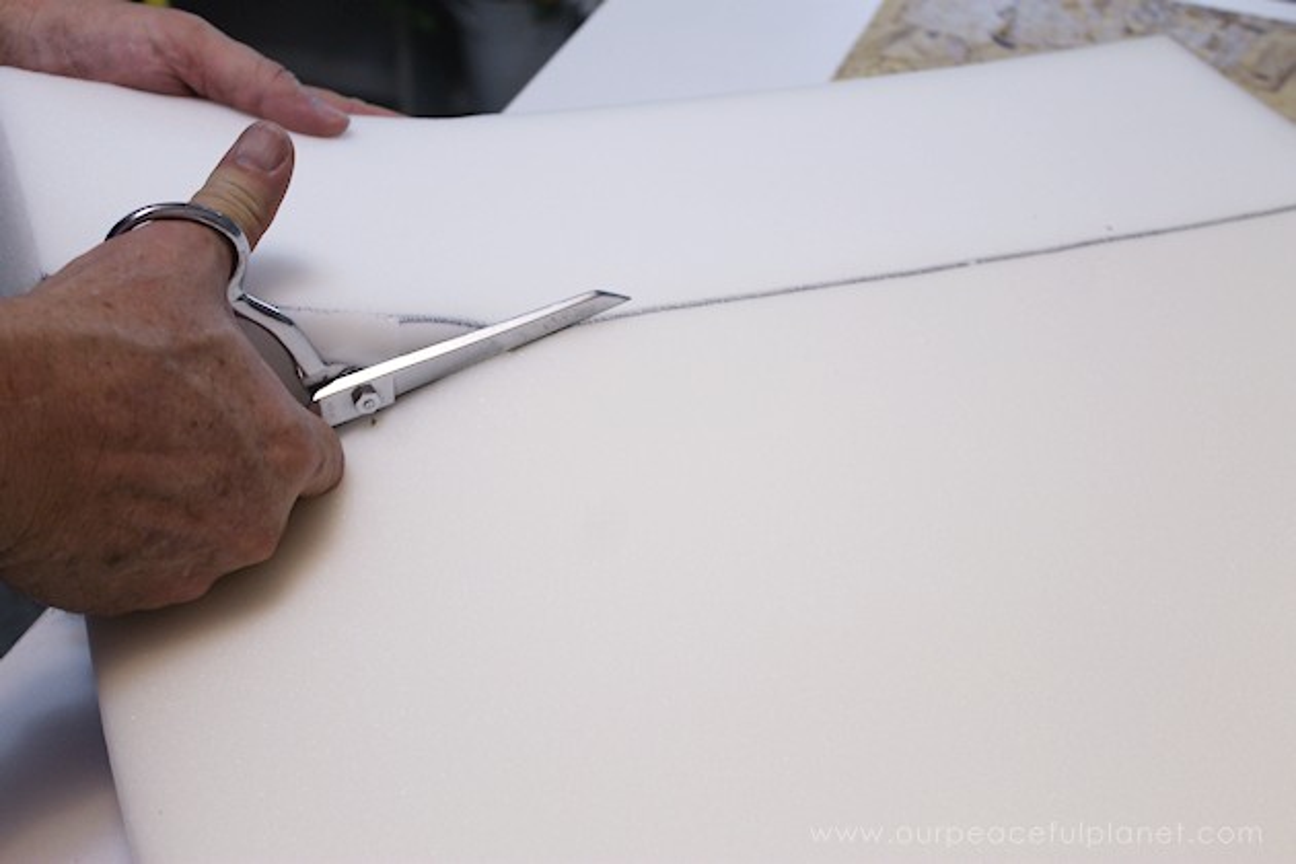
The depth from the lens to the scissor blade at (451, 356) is sixty-three centimetres.
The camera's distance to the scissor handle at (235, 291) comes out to sixty centimetres.
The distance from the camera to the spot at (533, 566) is fifty-eight centimetres.
